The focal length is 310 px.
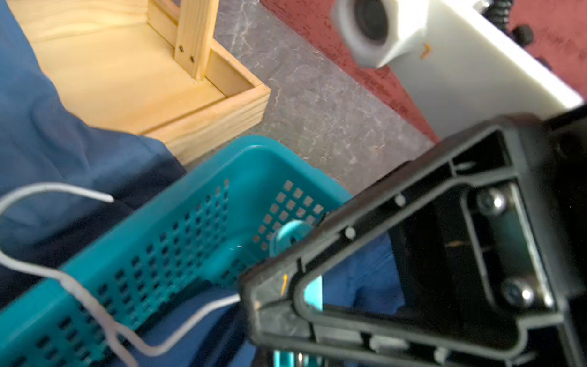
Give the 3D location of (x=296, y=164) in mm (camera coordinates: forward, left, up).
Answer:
(266, -3, 15)

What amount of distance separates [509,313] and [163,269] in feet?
0.677

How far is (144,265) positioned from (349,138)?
0.371 metres

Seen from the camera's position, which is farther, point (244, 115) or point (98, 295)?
point (244, 115)

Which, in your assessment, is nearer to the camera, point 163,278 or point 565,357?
point 565,357

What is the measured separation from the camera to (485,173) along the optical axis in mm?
76

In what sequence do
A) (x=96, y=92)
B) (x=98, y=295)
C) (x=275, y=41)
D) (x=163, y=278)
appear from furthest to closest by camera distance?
(x=275, y=41)
(x=96, y=92)
(x=163, y=278)
(x=98, y=295)

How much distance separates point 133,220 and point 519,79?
0.191 metres

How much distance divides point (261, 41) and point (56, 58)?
1.041 ft

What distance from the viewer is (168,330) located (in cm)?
21.0

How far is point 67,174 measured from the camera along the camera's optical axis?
0.237 m

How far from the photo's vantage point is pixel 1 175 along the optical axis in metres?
0.211

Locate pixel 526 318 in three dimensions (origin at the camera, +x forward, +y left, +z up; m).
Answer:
(0.070, -0.052, -0.028)

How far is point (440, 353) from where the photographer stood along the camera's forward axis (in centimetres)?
7.3

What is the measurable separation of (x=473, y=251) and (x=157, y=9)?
497 millimetres

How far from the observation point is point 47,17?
358mm

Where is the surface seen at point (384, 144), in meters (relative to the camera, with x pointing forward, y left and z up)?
(0.527, -0.152, 0.061)

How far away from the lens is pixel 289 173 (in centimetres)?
26.8

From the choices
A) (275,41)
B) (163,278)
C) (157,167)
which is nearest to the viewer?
(163,278)

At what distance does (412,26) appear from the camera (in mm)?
110

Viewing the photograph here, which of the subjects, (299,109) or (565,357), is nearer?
(565,357)

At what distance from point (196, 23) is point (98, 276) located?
319 millimetres

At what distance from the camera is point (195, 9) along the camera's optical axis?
1.234ft
